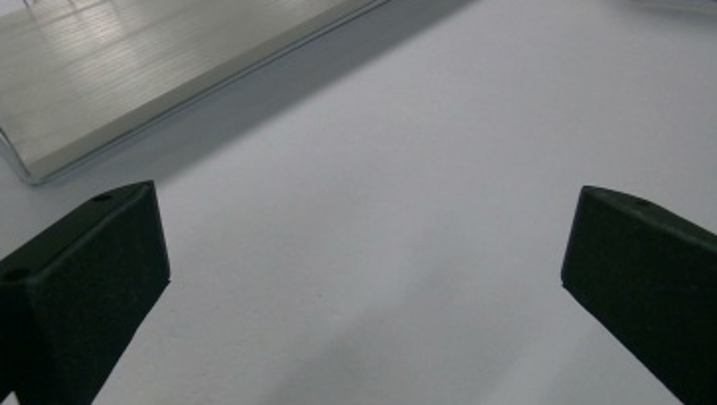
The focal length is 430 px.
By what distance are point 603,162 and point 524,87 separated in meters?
0.061

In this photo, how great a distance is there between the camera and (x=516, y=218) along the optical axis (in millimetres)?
187

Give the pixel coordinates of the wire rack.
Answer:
[113, 64]

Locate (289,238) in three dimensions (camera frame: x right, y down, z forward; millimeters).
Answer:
(-30, 15, 181)

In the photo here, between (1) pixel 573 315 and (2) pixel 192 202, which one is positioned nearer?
(1) pixel 573 315

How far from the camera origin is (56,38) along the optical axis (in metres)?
0.251

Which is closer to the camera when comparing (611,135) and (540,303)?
(540,303)

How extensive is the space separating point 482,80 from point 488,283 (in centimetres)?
12.8

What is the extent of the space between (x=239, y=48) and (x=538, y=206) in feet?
0.587

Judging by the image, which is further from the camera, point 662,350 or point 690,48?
point 690,48

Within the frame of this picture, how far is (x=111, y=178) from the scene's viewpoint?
20.1cm

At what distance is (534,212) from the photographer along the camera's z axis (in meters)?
0.189

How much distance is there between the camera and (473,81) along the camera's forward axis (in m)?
0.245

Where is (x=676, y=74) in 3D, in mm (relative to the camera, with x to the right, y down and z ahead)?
(177, -71, 248)

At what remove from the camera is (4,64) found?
0.234 m

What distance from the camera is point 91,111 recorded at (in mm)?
210

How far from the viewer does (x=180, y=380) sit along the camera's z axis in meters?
0.143

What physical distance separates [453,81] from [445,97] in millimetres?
15
